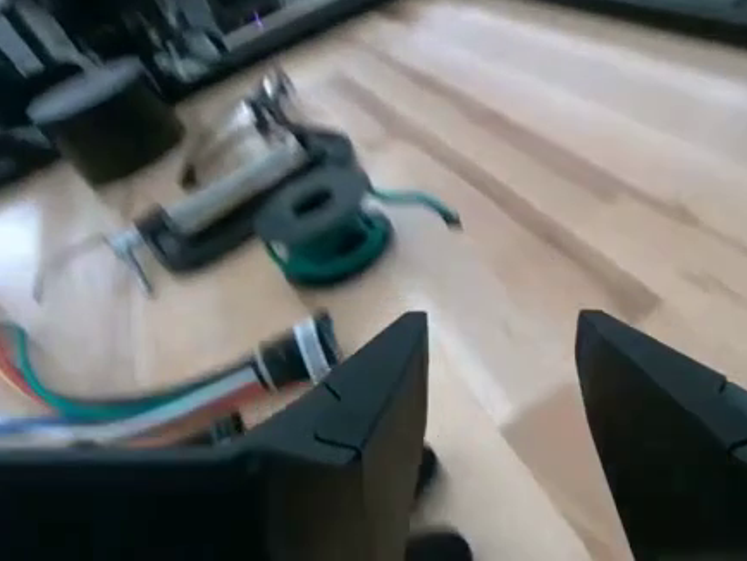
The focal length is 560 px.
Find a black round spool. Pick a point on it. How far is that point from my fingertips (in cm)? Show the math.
Where the fingertips would meet: pixel (503, 341), depth ≈ 10.9 cm
Black round spool: pixel (104, 116), depth ≈ 47.0 cm
Forward = object depth - fingertip depth = 47.0 - 10.9 = 36.1 cm
Right of the fingertips ≈ -30.5 cm
Down from the fingertips ≈ -13.0 cm
Distance = √(forward² + right² + down²) = √(36.1² + (-30.5)² + (-13.0)²) = 49.0 cm
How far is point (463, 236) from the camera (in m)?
0.300
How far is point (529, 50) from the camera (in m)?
0.457
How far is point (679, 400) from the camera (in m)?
0.068
